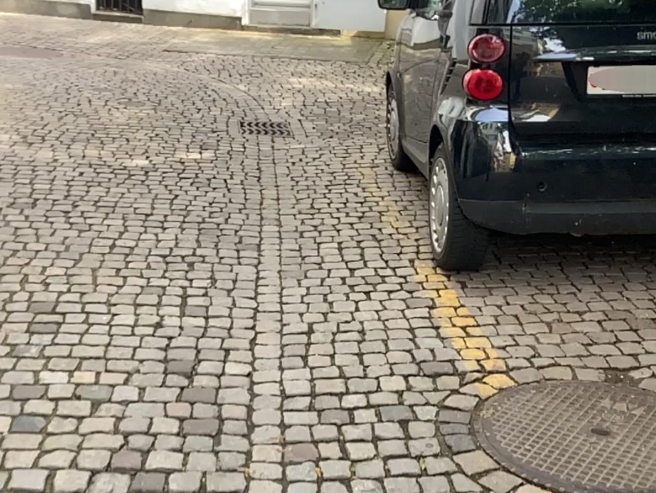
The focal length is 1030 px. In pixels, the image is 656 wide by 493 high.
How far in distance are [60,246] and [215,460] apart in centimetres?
201

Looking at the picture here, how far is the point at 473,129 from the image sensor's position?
4209 millimetres

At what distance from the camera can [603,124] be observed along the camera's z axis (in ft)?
13.6

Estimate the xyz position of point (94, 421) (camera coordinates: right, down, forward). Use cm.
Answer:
(-69, 52, 308)

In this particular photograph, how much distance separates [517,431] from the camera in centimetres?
307

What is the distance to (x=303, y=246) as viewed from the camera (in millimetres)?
4812

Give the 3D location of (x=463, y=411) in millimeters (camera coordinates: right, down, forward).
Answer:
(419, 509, 3206)

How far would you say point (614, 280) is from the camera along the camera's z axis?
14.1 ft

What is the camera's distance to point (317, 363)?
3.56m

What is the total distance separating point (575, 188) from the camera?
407 centimetres

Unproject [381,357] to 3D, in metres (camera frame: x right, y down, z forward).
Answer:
(0.18, 0.39, 3.60)

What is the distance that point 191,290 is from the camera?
165 inches

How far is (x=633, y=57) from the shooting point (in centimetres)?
400
